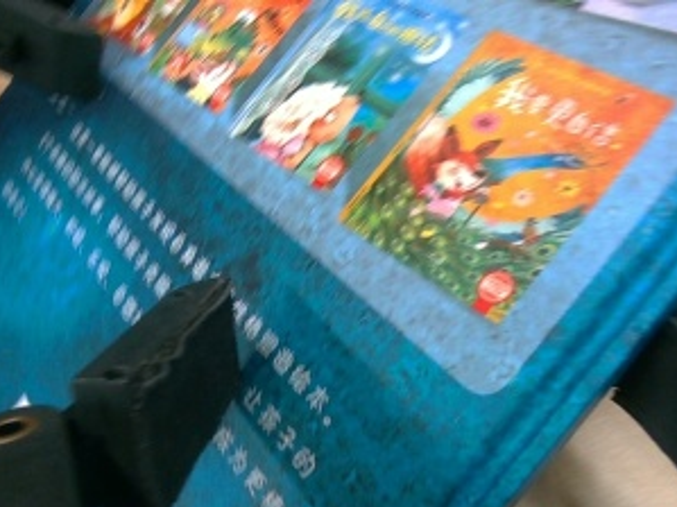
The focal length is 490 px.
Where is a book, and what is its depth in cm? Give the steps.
Position in the image: (485, 186)
Opposite edges: (418, 271), (585, 66)
Size in pixels = √((585 − 418)² + (271 − 66)²) = 264 px
Actual size ≈ 4.6 cm
Depth = focal length × actual size / size in pixels = 490 × 4.6 / 264 = 8.5 cm
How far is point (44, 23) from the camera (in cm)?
13.4
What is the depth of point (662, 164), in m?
0.075
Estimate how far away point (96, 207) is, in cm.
13.6
